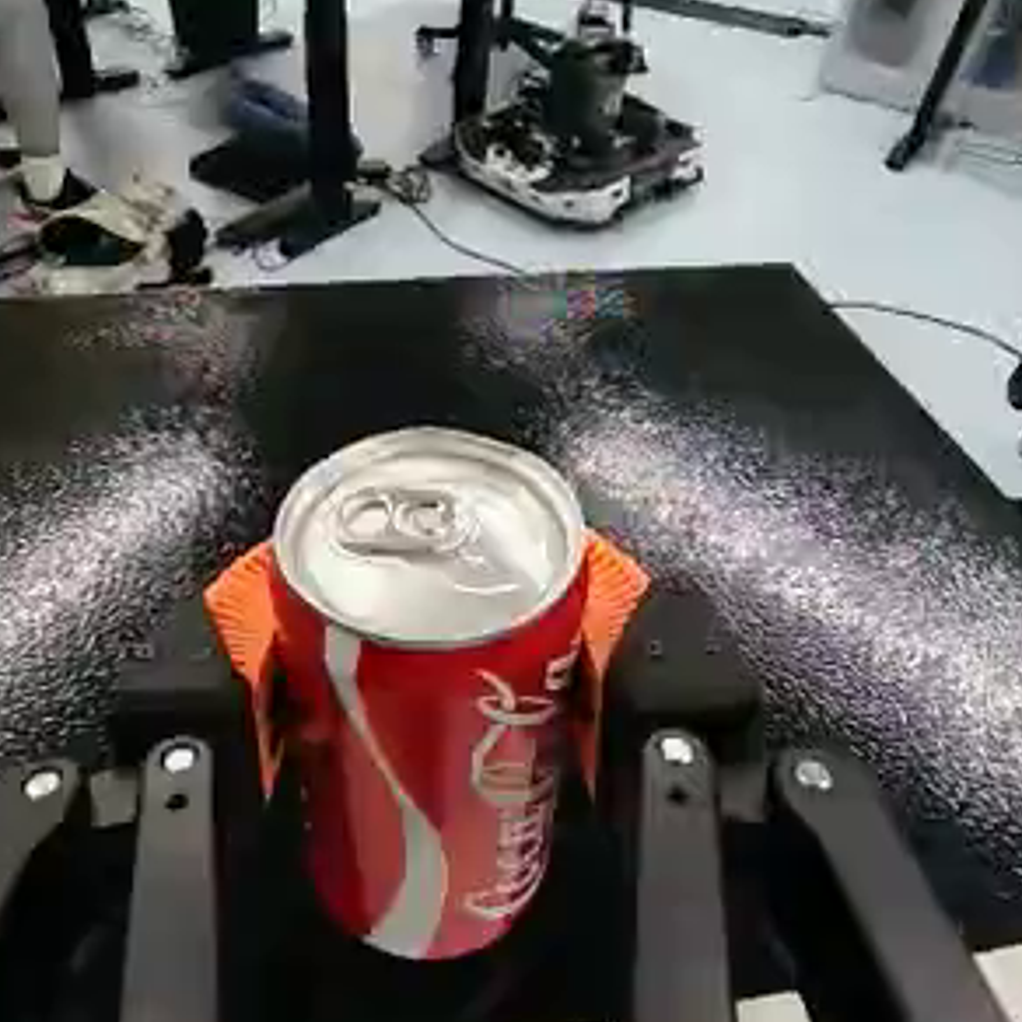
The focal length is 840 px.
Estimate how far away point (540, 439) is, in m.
0.35
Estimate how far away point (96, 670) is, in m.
0.26
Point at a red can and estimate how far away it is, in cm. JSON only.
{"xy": [425, 547], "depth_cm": 14.3}
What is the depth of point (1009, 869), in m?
0.23
